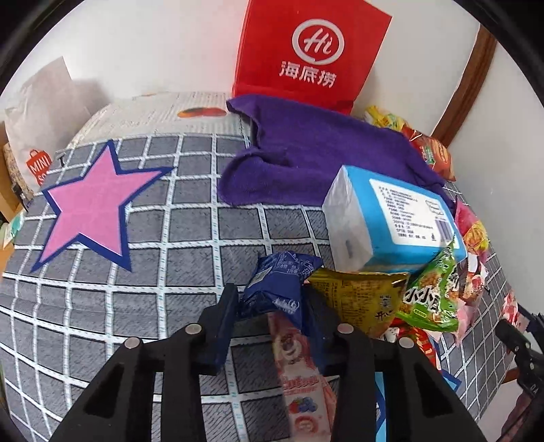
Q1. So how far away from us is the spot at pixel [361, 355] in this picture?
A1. 60 mm.

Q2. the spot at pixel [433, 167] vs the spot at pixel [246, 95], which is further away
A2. The spot at pixel [433, 167].

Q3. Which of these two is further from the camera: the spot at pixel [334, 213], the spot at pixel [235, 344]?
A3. The spot at pixel [334, 213].

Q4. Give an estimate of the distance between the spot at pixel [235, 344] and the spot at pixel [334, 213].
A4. 133 mm.

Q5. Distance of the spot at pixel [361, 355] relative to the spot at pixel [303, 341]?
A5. 55 mm.

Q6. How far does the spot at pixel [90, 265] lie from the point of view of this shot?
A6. 122 mm.

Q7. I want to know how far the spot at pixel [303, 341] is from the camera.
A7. 110 mm.

